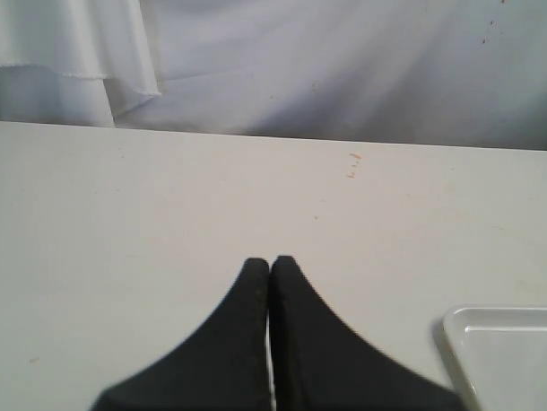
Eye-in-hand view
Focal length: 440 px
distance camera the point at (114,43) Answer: 75.0 cm
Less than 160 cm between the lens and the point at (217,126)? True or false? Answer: true
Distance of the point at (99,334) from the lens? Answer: 35.5 cm
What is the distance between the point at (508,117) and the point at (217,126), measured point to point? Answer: 53.7 cm
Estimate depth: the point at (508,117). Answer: 80.9 cm
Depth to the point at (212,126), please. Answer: 85.0 cm
